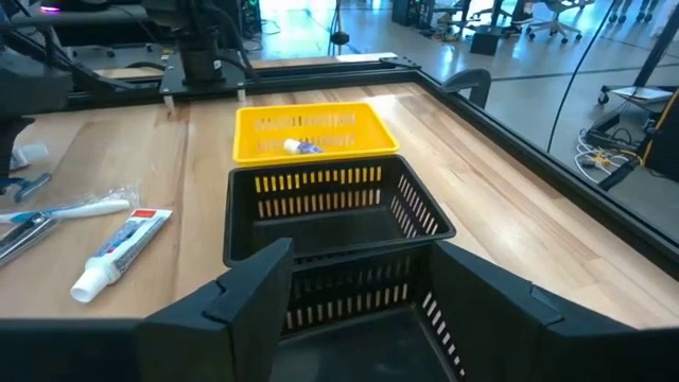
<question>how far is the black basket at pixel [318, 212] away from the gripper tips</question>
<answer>Approximately 22 cm.</answer>
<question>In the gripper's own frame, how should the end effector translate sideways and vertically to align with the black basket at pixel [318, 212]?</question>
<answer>Left 3 cm, then down 8 cm.</answer>
